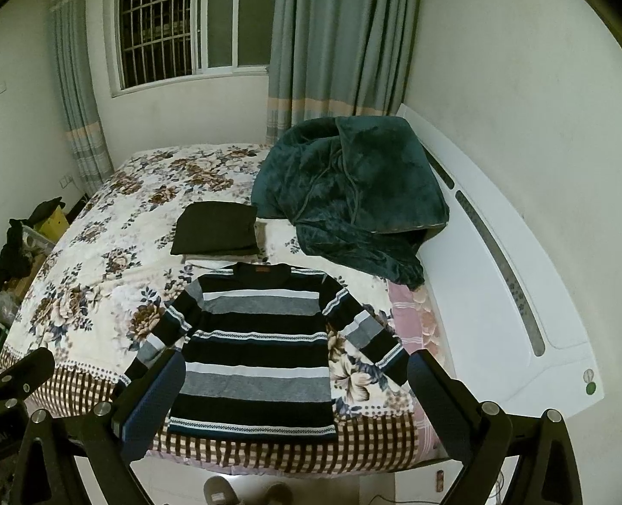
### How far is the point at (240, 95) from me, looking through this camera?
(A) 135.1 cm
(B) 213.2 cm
A

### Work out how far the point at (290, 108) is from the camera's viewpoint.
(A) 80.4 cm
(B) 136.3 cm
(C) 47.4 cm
B

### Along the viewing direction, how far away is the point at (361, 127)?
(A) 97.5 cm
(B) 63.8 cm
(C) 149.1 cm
A

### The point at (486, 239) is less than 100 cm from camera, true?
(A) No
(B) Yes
B

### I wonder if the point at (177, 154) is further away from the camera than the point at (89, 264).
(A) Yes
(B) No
A

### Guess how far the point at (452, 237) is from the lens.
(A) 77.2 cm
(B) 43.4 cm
A

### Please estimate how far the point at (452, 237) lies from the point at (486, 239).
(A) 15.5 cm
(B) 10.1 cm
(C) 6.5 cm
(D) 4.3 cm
A

